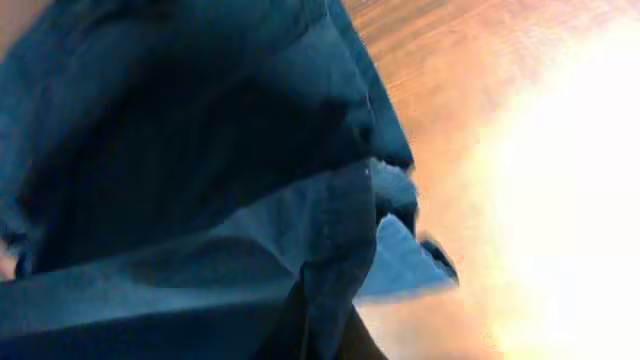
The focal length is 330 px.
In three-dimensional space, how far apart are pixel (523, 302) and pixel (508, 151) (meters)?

The distance is about 0.12m.

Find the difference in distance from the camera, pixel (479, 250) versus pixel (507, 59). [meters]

0.05m.

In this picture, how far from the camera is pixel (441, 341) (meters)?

Roughly 0.28m.

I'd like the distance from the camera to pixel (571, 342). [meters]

The camera is 0.24m from pixel (571, 342).

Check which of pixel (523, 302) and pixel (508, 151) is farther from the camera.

My answer is pixel (523, 302).

